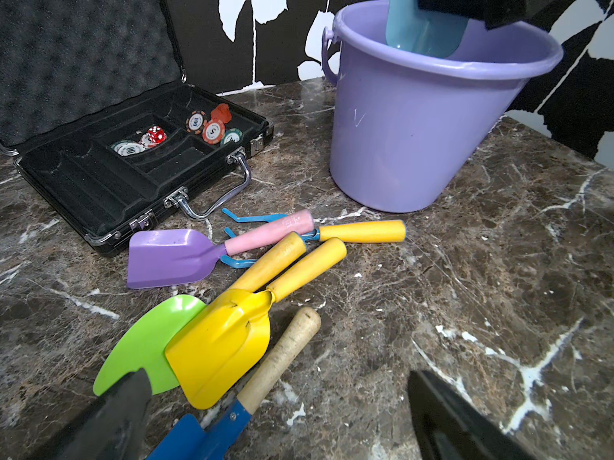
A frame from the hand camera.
Q1. If objects in the photo were listed from top to bottom, which of the green scoop @ (145, 342) or the purple spade @ (167, 258) would come later?
A) the purple spade
B) the green scoop
A1. B) the green scoop

Q2. If the gripper's shell got scuffed by the green scoop @ (145, 342), which side, right or left in the camera's view, would the scuff least likely be on?
A) right
B) left
A2. A) right

Q3. If you counted objects on each side of the photo's vertical midline, which side's count, left or right, would include the blue spade @ (191, 445)?
A) right
B) left
A3. B) left

Q4. If this image were a map with north pointing down, which of the blue spade @ (191, 445) or the purple spade @ (167, 258) would lie further north?
A) the purple spade
B) the blue spade
A4. B) the blue spade

Q5. Which border of the frame, right or left, lies nearest the purple spade @ (167, 258)?
A) right
B) left
A5. B) left

Q6. With focus locked on the purple spade @ (167, 258), does the blue spade @ (191, 445) sit behind the focus or in front of the focus?
A) in front of the focus
B) behind the focus
A6. A) in front of the focus

